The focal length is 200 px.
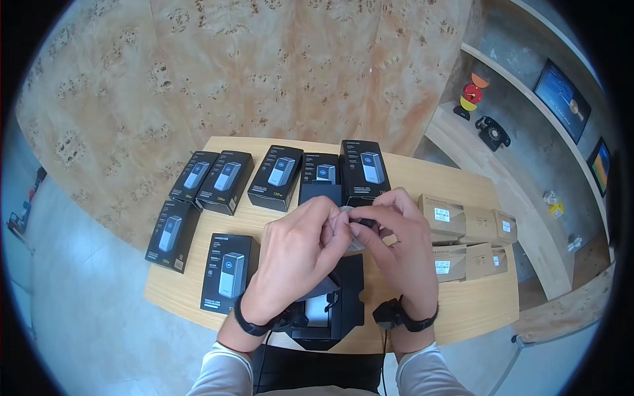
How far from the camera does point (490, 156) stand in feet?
2.642

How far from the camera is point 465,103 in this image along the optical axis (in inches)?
32.70

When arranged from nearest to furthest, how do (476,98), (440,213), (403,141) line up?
(440,213)
(476,98)
(403,141)

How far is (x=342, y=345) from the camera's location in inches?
12.53

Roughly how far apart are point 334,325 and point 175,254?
0.396 m

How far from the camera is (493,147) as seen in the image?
0.759m

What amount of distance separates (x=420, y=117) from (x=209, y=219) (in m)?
1.288

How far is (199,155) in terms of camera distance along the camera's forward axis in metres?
0.558

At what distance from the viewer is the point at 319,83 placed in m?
1.087

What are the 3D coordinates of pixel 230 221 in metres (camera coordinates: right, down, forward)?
(-0.216, 0.051, 0.507)

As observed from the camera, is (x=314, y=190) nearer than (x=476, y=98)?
Yes

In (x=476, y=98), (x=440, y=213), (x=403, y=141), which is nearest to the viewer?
(x=440, y=213)

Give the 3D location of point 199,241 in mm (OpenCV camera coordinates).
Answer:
(-299, 104, 471)

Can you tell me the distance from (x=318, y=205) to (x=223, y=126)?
958 millimetres

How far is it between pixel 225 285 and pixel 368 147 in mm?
471

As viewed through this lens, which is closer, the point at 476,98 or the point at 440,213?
the point at 440,213

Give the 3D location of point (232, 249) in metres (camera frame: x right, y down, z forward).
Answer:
(-0.176, 0.104, 0.415)

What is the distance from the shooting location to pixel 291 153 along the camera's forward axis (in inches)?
22.45

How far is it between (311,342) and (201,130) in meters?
0.993

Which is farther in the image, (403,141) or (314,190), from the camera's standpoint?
(403,141)

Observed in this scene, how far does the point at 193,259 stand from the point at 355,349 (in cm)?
43.6

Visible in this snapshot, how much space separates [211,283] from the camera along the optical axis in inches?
14.57

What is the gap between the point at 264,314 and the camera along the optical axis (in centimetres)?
20.3
